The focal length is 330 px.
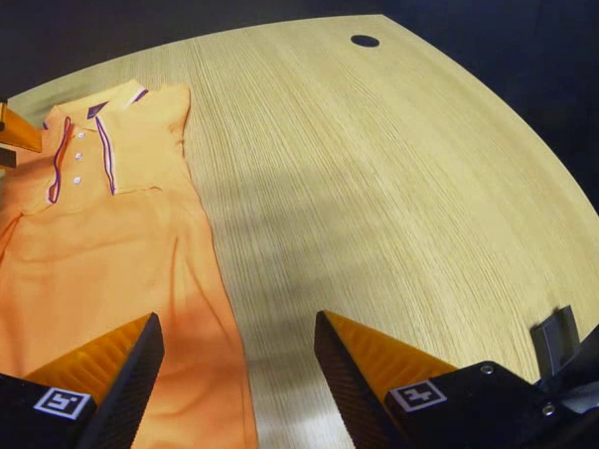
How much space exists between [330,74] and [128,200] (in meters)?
0.340

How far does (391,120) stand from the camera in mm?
367

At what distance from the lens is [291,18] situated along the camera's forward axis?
1.702 feet

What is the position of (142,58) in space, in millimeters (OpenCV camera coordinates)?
(-276, -346, 455)

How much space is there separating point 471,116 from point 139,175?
1.448 ft

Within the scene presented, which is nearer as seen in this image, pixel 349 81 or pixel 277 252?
pixel 277 252

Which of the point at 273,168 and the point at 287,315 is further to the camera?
the point at 273,168

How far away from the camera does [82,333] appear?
0.213 meters

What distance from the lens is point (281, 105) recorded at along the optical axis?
0.376 m

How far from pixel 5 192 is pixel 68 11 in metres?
0.376

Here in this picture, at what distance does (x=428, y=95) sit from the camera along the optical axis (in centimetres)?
40.1

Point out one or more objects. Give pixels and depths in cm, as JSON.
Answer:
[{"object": "shirt", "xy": [96, 269], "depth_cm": 24.5}]

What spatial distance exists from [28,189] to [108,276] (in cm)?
18.7

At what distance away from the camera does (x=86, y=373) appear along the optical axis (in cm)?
8.2

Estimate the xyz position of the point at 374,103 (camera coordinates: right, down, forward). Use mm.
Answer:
(107, -174, 385)

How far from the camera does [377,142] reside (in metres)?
0.346

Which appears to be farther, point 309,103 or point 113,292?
point 309,103

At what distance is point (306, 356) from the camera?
0.229 meters
